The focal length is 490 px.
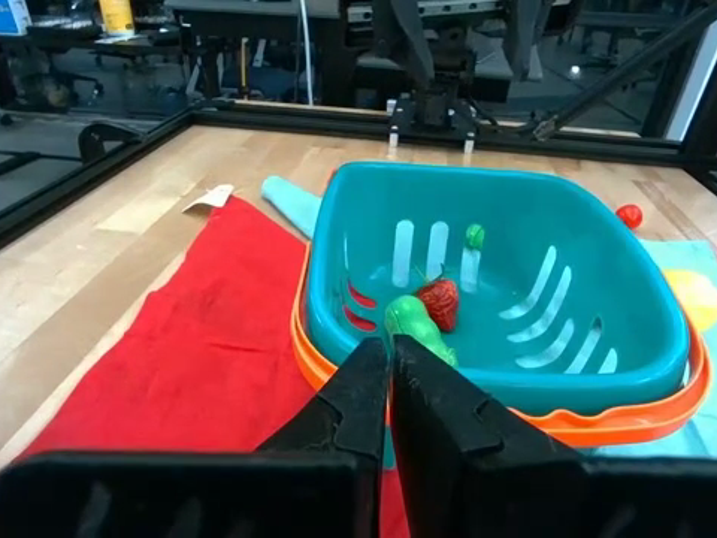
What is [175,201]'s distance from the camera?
1.588 feet

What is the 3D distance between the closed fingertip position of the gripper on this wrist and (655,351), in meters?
0.146

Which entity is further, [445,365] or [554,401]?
[554,401]

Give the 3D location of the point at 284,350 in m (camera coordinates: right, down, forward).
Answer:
(-0.047, 0.051, 0.303)

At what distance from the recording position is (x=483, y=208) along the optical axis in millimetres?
359

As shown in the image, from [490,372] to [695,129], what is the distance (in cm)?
67.0

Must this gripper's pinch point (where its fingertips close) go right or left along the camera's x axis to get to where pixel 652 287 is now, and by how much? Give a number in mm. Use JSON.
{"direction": "right", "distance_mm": 123}

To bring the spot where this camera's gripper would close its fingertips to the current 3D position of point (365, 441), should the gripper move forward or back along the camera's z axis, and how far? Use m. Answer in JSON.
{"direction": "back", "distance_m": 0.050}

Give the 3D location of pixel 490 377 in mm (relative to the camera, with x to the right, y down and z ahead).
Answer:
(46, 38, 169)

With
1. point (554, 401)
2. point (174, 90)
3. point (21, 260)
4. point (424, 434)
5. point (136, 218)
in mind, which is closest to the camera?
point (424, 434)

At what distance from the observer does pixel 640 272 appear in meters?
0.227

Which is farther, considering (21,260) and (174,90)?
(174,90)

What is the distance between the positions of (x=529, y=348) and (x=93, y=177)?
0.459 metres

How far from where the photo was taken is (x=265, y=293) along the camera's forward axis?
13.89 inches

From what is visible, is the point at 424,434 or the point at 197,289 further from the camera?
the point at 197,289

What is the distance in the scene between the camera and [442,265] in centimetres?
38.0

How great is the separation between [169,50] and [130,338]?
5.844 ft

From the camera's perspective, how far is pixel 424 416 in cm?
7.2

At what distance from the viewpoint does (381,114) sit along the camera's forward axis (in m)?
0.774

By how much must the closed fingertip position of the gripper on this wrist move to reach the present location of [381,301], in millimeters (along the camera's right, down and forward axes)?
(10, 3, 244)

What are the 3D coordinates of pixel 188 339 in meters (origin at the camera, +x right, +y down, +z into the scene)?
(-0.108, 0.045, 0.303)

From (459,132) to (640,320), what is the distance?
1.671ft

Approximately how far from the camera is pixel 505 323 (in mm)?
341

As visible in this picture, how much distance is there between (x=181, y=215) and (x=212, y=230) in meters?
0.053

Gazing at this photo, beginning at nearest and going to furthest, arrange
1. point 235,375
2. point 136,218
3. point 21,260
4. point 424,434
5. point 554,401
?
point 424,434, point 554,401, point 235,375, point 21,260, point 136,218

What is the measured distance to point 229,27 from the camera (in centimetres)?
103.6

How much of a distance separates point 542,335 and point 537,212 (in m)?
0.085
